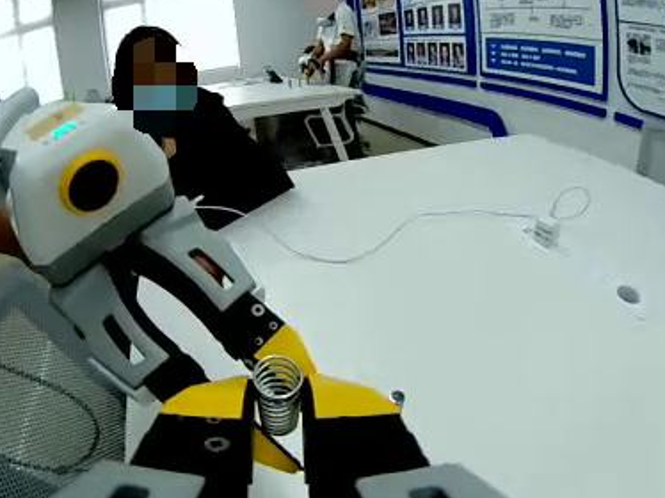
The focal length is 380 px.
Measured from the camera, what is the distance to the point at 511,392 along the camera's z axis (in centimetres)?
30.9

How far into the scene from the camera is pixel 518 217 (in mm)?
607

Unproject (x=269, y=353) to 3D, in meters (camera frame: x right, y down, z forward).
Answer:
(-0.024, 0.042, 0.146)

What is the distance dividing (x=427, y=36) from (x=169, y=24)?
2.973 m

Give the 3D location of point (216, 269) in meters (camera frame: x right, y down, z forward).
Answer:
(-0.051, 0.010, 0.162)

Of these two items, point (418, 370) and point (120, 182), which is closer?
point (120, 182)

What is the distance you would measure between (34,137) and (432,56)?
3575 mm

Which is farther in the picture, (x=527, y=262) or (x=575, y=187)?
(x=575, y=187)

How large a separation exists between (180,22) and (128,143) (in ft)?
15.340

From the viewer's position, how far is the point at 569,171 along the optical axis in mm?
799

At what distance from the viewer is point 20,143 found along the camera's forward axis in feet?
0.329

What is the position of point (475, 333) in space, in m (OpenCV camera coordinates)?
(0.157, 0.094, 0.384)

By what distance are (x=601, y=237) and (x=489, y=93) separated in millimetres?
2506

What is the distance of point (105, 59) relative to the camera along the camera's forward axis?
3432 mm

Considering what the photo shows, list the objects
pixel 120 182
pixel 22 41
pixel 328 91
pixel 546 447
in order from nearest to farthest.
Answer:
pixel 120 182 < pixel 546 447 < pixel 328 91 < pixel 22 41

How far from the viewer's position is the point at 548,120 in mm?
2153

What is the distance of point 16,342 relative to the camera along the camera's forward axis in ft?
0.788

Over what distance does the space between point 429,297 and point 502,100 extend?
8.655 feet

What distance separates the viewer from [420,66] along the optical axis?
3.300 m

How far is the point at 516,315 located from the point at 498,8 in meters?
2.675

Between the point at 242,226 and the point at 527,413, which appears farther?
the point at 242,226

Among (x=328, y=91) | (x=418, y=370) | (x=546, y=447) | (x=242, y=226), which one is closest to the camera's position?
(x=546, y=447)

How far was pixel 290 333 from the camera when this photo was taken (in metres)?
0.152
